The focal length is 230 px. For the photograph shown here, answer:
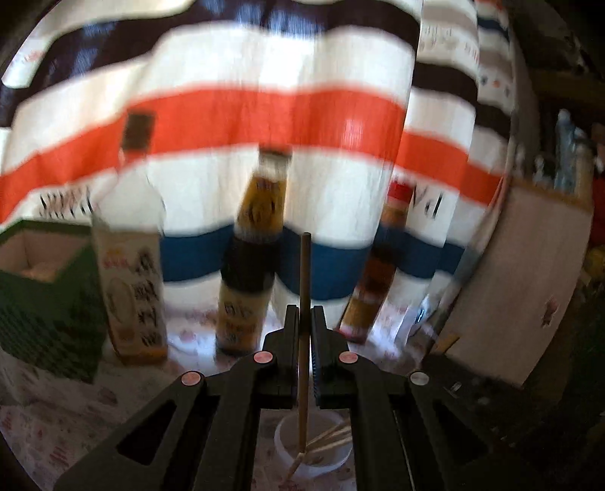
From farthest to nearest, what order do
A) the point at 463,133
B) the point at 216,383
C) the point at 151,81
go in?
the point at 463,133, the point at 151,81, the point at 216,383

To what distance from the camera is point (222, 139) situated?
0.614 ft

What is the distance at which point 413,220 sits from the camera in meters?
0.30

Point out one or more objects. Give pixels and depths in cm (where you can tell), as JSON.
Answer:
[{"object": "dark brown chopstick", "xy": [305, 264]}, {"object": "green box", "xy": [45, 297]}, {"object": "white cup", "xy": [282, 442], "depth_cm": 20.1}, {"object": "dark sauce bottle", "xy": [250, 264], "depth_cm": 22.5}, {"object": "striped cloth", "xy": [264, 105], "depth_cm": 18.9}]

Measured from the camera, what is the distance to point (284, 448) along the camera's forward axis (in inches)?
7.60

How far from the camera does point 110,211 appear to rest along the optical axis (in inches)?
5.41

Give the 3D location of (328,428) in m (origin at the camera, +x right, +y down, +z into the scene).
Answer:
(0.038, 0.239, 0.247)

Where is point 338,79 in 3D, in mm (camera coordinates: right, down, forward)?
(33, -151, 160)

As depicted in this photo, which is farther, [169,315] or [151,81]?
[169,315]

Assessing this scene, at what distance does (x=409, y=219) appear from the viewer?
29.9 centimetres

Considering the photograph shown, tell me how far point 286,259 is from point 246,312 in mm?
72

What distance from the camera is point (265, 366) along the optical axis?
0.07 metres

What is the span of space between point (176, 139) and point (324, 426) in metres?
0.38

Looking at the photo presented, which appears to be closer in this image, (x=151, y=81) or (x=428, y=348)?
(x=151, y=81)

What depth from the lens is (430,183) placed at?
27.0cm

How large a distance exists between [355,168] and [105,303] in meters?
0.25

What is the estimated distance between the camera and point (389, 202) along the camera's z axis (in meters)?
0.29

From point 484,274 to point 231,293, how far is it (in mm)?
381
